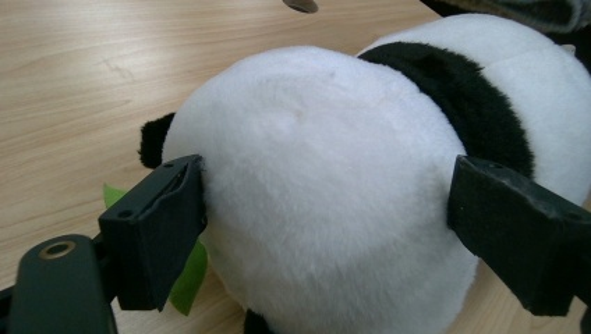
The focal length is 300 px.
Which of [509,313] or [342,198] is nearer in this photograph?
[342,198]

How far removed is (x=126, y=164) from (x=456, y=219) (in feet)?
0.604

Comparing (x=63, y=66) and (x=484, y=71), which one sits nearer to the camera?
(x=484, y=71)

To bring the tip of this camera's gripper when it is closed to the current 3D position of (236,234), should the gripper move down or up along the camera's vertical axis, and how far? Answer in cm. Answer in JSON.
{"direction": "down", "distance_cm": 1.8}

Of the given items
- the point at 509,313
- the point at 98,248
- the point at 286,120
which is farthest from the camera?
the point at 509,313

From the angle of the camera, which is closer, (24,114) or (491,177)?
(491,177)

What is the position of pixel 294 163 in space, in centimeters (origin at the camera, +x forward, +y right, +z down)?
(9.5, 0.0, -0.1)

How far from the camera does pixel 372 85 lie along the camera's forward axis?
11.1 cm

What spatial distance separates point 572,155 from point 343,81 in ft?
0.359

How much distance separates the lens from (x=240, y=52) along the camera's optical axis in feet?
0.949

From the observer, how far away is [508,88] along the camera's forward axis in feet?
0.426

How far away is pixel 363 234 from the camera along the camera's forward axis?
0.274 ft

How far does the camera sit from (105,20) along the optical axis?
0.264 meters

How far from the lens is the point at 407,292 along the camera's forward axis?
0.087 m

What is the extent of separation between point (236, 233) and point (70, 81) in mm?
206

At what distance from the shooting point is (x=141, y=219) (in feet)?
0.211

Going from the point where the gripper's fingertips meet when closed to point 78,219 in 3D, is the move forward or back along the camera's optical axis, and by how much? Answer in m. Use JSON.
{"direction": "forward", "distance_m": 0.051}

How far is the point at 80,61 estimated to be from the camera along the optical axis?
22.8 cm

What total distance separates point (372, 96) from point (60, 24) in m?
0.274

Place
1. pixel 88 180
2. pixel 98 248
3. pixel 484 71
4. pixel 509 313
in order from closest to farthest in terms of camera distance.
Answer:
pixel 98 248 → pixel 484 71 → pixel 88 180 → pixel 509 313

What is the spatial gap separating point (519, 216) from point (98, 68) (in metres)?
0.272

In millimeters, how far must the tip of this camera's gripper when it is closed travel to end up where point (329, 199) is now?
23

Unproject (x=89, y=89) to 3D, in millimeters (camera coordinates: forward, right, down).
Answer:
(215, -147, -56)

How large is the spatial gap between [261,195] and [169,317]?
10.3 cm

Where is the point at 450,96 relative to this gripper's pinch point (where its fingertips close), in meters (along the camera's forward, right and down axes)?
(0.015, 0.055, -0.032)

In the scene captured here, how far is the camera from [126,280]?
6.8 cm

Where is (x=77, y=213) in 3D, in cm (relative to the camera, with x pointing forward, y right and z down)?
(16.4, -11.9, 2.5)
